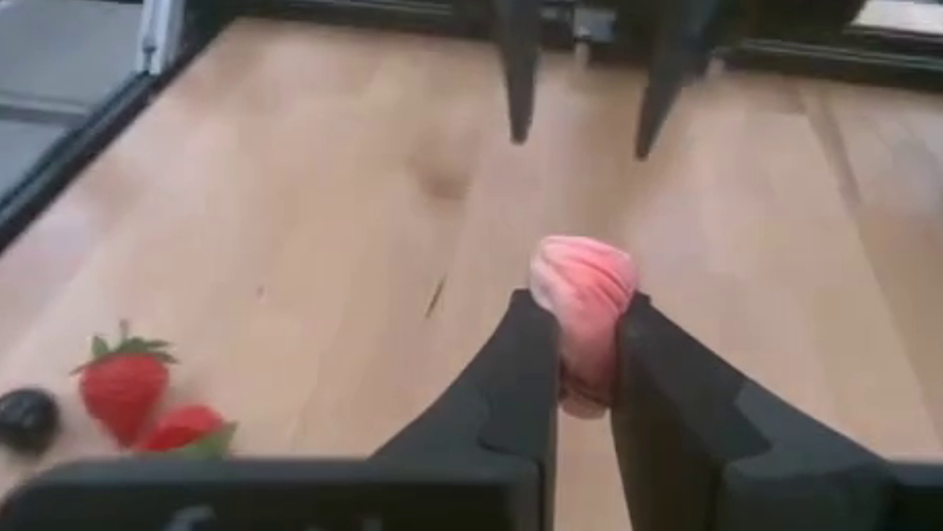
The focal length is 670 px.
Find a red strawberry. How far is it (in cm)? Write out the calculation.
Pixel: (123, 380)
Endpoints: (85, 365), (159, 402)
Apparent size = √((159 − 85)² + (402 − 365)²) = 83 px
Actual size ≈ 3.3 cm
Depth = focal length × actual size / apparent size = 670 × 3.3 / 83 = 26.6 cm
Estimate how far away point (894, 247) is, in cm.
39.7
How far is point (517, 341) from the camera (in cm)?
8.4
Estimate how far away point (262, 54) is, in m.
0.531
